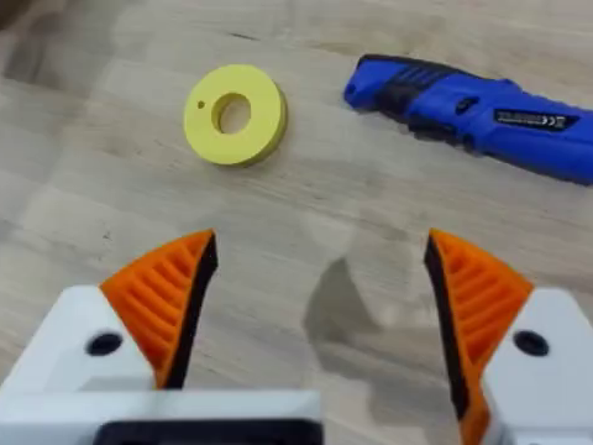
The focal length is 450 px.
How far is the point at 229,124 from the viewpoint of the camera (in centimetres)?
39.7

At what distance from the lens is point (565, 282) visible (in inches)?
12.42

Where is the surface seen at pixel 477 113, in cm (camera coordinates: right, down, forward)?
(12.4, -7.5, 30.6)

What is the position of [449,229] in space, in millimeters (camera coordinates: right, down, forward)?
(116, 5, 340)

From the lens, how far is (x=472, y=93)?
0.310 m

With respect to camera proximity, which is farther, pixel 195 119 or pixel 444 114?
pixel 195 119

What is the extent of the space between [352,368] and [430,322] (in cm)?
6.9

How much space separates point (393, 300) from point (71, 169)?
0.326m

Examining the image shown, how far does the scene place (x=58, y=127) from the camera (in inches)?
17.68

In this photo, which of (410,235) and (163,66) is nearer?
(410,235)

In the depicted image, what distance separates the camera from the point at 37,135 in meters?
0.455

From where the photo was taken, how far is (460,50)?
35.6 centimetres

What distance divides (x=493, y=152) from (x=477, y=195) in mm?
37

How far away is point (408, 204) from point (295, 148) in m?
0.105

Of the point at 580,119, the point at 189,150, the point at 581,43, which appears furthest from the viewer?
the point at 189,150

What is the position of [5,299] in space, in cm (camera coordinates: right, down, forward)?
(-27.8, 7.4, 43.9)

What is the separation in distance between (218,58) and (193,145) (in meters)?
0.088

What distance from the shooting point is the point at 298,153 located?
380mm

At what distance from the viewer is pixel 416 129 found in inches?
13.49

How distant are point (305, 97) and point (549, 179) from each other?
0.201 m

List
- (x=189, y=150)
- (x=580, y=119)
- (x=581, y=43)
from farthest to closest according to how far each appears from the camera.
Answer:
1. (x=189, y=150)
2. (x=581, y=43)
3. (x=580, y=119)

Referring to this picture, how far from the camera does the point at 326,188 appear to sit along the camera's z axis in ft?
1.213

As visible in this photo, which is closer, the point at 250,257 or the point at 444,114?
the point at 444,114
